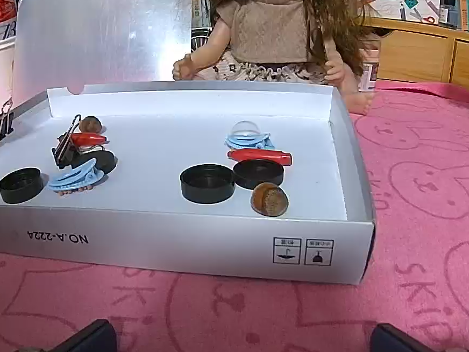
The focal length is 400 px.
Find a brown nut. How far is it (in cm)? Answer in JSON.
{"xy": [267, 198], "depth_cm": 22.0}
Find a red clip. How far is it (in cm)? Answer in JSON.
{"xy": [243, 154], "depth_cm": 28.1}
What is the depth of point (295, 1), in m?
0.37
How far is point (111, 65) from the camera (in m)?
0.42
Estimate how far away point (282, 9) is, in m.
0.38
